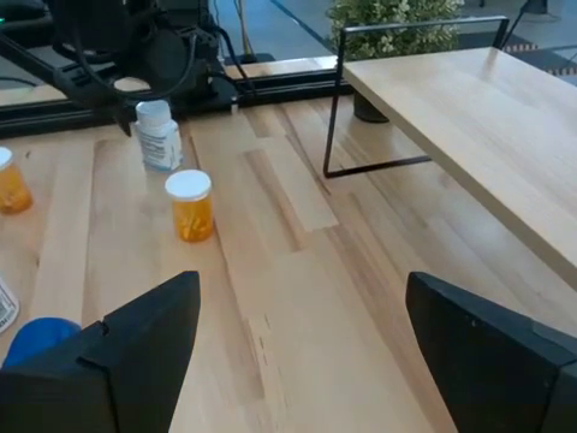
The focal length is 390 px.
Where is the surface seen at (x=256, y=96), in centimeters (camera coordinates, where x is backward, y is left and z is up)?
(-65.1, 5.4, 19.9)

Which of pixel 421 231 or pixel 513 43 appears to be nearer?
pixel 421 231

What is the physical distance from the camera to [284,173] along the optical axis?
20.21 inches

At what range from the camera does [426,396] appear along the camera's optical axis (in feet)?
0.999

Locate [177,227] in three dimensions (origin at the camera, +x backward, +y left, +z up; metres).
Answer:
(-0.407, 0.117, -0.012)

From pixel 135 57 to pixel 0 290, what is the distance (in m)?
0.255

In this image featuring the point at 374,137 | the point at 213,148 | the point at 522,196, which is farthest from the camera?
the point at 374,137

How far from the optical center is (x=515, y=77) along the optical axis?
0.404m

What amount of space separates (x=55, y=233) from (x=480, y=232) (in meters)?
0.470

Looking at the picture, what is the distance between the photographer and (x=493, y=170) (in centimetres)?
27.8

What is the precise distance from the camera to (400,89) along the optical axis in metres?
0.371

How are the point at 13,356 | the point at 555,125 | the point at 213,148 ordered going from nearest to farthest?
the point at 13,356
the point at 555,125
the point at 213,148

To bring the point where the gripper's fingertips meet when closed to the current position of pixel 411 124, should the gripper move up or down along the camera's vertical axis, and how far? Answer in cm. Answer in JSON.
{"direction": "up", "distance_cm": 9.5}

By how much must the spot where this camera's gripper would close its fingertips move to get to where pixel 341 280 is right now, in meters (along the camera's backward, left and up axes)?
(-0.277, -0.046, -0.044)

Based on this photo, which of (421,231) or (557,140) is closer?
(557,140)

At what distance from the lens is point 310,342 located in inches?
13.17

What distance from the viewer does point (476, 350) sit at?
0.256 ft

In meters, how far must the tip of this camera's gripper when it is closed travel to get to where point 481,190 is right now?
0.205

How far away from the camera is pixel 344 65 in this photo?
417mm

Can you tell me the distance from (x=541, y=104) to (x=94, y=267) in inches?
17.74

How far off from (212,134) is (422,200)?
31.2 cm

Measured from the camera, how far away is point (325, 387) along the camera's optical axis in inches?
12.00

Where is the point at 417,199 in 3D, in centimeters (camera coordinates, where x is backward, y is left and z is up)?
(-48.5, -15.8, 2.1)

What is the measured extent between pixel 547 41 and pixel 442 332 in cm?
409.7

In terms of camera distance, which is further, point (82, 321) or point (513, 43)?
point (513, 43)

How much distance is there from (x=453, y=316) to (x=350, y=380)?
251 millimetres

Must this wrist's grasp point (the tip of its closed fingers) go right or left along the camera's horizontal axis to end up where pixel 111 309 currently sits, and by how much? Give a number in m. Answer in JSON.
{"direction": "left", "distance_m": 0.168}
